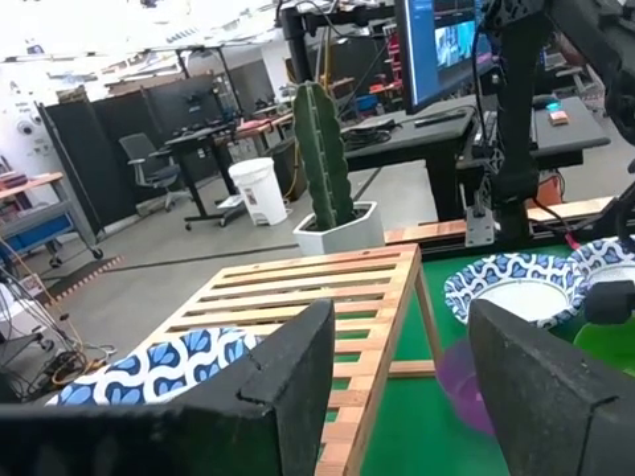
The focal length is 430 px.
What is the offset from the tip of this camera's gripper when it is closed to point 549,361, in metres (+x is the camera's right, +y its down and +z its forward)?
(0.017, 0.000, -0.040)

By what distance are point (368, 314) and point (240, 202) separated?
4.500 metres

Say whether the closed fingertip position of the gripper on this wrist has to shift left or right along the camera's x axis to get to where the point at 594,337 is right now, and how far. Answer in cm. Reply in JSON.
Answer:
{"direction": "right", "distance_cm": 28.1}

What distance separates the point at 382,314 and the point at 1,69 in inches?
233.48

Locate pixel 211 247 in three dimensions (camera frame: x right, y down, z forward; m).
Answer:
(-0.977, 0.093, 4.106)

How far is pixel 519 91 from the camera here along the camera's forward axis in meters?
0.572

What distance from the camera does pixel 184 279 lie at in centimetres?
354.4

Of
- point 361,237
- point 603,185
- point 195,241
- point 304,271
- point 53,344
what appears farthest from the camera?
point 195,241

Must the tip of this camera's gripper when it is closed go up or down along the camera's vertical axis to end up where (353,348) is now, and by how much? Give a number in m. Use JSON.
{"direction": "down", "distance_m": 0.061}

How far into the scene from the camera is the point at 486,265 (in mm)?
621

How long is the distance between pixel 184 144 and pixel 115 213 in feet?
4.810

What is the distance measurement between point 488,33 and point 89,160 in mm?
5609

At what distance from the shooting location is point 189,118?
501.3 cm

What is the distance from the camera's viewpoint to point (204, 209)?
4870 millimetres

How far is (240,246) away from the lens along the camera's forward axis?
12.803ft

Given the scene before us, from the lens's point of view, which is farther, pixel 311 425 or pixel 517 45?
pixel 517 45

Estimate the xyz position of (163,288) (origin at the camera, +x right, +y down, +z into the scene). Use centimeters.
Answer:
(-119.9, 40.1, 350.0)

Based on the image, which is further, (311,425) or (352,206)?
(352,206)

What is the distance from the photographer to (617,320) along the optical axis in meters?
0.357

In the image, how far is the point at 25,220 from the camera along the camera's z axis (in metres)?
4.398

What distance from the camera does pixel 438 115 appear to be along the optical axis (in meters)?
1.298

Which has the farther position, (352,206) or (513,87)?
(352,206)

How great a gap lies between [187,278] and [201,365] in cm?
341.6

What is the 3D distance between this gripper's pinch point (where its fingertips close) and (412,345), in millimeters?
482

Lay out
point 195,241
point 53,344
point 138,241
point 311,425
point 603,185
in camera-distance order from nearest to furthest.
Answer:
point 311,425, point 603,185, point 53,344, point 195,241, point 138,241

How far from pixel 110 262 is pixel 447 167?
4.292m

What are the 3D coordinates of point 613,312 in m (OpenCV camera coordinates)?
(0.265, 0.067, 0.355)
